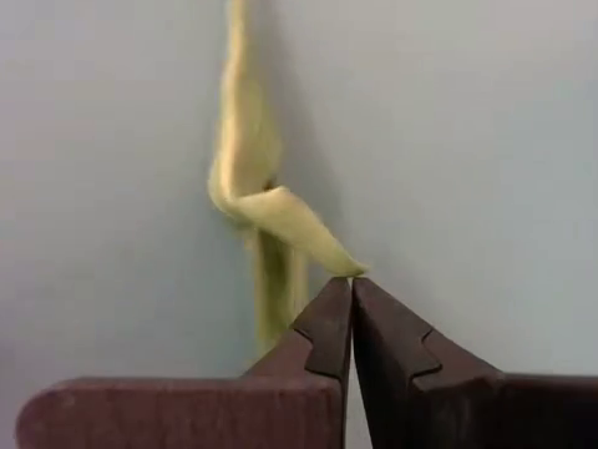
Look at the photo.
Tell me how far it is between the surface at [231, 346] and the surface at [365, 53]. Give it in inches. 3.9in.
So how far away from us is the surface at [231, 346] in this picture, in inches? 4.6in.
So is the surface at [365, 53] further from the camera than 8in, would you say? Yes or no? No.
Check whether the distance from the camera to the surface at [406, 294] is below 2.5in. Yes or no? No.
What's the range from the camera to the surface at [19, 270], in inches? 4.2in.
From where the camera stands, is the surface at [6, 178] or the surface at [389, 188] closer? The surface at [6, 178].
